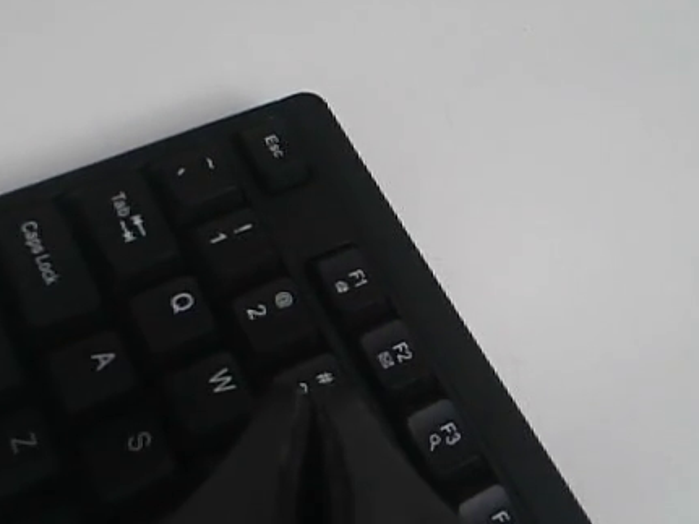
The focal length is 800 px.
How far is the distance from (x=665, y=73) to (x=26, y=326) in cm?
19.8

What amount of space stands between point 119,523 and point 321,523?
2.34 inches

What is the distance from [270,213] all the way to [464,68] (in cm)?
8.7

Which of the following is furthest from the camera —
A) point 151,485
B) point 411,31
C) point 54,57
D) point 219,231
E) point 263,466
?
point 411,31

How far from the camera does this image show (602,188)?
8.90 inches

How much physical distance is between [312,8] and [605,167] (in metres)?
0.094

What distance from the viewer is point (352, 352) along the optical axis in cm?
16.8

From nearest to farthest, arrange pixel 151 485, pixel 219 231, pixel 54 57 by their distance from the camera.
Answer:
pixel 151 485, pixel 219 231, pixel 54 57

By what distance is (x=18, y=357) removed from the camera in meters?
0.154

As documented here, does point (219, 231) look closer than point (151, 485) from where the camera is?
No

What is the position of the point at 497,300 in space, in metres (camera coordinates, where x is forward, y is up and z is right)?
(0.203, -0.010, 0.037)

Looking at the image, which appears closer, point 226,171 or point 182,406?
point 182,406

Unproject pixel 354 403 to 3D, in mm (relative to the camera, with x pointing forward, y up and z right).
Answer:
(110, -19, 1)

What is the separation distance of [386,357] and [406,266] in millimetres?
23

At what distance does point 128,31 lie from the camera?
21.2cm

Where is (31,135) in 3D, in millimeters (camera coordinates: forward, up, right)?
(193, 31, -78)

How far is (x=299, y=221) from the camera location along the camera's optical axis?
0.180 meters

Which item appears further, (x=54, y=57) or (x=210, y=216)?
(x=54, y=57)

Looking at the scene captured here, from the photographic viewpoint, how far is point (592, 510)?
18.6cm

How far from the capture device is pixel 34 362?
0.154m

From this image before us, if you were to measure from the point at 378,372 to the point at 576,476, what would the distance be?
0.189 feet

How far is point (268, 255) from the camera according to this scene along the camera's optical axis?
0.174m

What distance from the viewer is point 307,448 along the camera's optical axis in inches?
3.86
